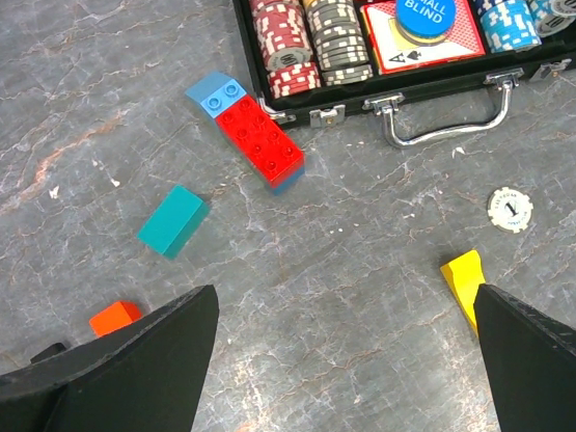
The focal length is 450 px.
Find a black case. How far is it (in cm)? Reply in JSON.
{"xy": [318, 108], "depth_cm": 34.8}
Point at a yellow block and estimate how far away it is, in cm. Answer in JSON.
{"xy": [462, 271], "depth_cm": 34.5}
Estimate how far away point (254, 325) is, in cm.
34.7
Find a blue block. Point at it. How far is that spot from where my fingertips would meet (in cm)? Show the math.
Where the fingertips would meet: at (345, 295), depth ≈ 14.9 cm
Blue block: at (171, 224), depth ≈ 33.3 cm
Ahead = object depth − fingertip depth = 33.3 − 14.9 = 18.4 cm
Right of the fingertips ≈ -13.2 cm
Down from the fingertips ≈ -2.9 cm
Total distance = √(ahead² + right² + down²) = √(18.4² + (-13.2)² + (-2.9)²) = 22.8 cm
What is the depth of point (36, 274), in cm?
34.3
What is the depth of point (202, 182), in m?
0.366
